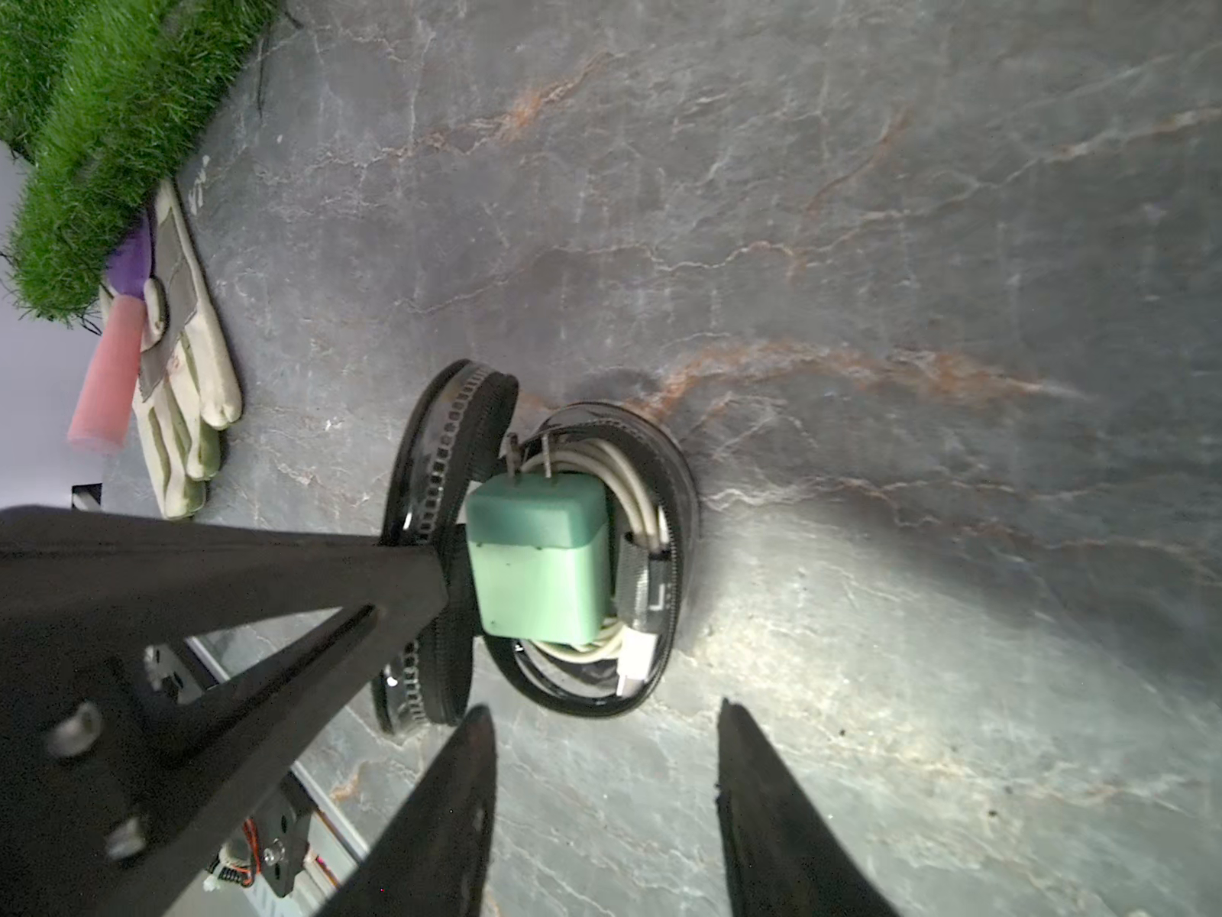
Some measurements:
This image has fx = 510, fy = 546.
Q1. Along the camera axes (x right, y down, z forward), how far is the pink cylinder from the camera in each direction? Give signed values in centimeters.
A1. (-30.7, -1.7, 31.5)

